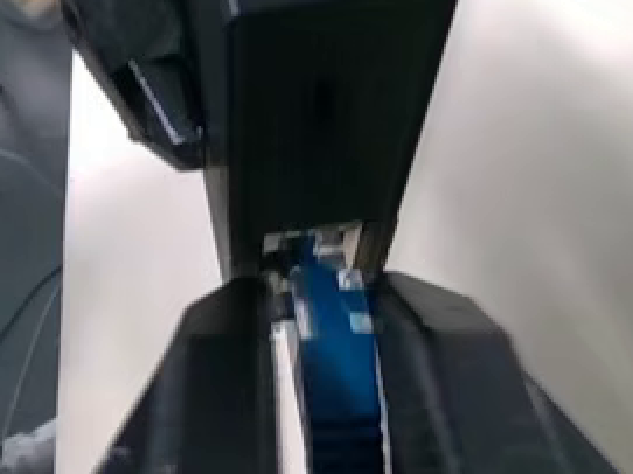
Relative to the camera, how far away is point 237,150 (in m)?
0.086

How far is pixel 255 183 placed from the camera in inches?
3.55

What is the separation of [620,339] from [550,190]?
0.057 m

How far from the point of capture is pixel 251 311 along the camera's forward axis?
0.089 metres

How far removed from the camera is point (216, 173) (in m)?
0.097

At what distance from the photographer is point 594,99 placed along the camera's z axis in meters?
0.294

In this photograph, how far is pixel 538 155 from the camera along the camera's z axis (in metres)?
0.289

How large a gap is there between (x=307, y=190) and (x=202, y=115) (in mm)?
16

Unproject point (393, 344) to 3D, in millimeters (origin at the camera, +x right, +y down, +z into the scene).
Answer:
(7, 10, 84)

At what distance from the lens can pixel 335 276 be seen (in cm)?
9.8

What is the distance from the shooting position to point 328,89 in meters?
0.082

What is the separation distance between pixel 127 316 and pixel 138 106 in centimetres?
23.1

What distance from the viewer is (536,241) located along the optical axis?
0.882 feet

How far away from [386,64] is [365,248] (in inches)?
1.13

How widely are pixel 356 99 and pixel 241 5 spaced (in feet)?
0.051

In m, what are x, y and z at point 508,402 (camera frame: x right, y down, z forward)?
(0.015, 0.013, 0.072)

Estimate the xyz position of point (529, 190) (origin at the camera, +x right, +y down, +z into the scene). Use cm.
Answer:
(6.3, -1.4, 28.2)

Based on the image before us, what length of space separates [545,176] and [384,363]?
209 mm
